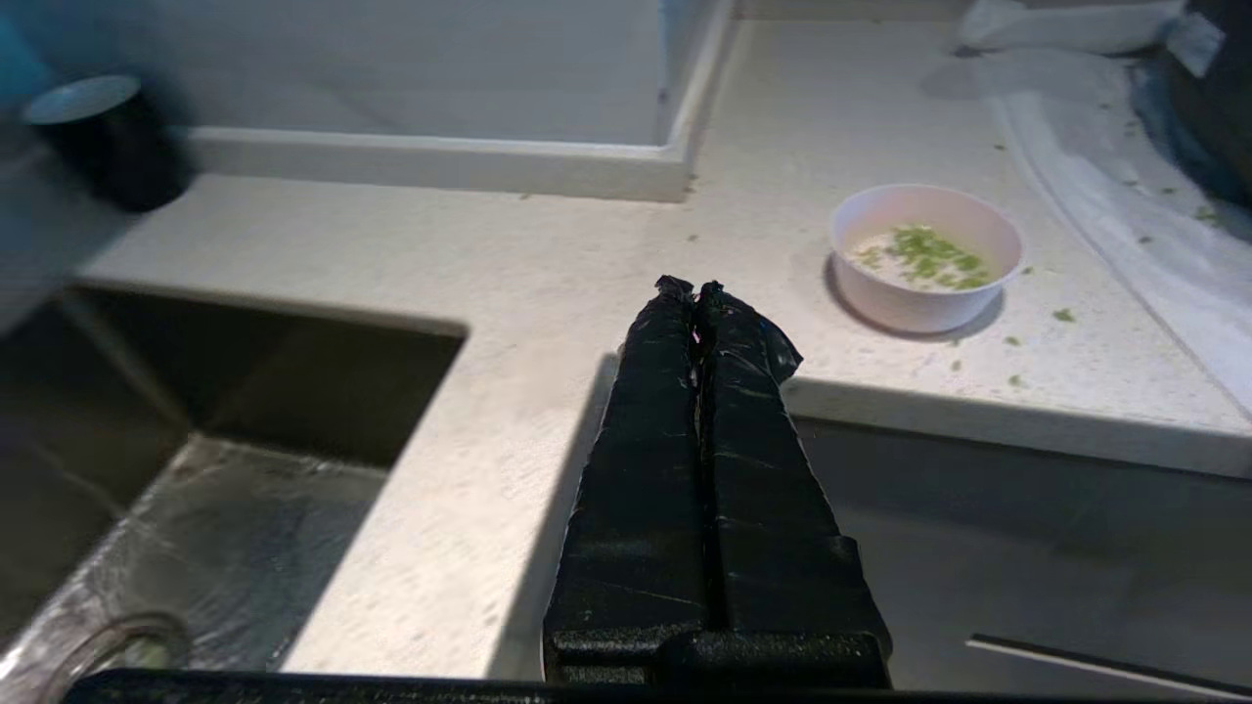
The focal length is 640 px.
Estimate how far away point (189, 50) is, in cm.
56.1
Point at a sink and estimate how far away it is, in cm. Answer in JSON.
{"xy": [197, 509], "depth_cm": 62.5}
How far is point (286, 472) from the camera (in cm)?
64.4
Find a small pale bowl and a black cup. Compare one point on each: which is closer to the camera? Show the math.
Small pale bowl: pixel (895, 304), depth: about 39.9 cm
Black cup: pixel (109, 136), depth: about 55.0 cm
Depths: 39.9 < 55.0
Closer to the camera: small pale bowl
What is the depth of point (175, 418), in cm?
66.2
